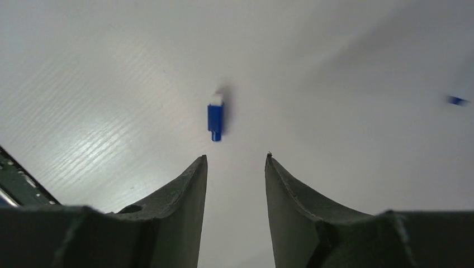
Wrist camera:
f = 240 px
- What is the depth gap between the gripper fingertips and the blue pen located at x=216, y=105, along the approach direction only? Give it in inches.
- 2.5 in
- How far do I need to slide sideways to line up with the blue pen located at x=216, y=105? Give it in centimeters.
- left 1.7 cm
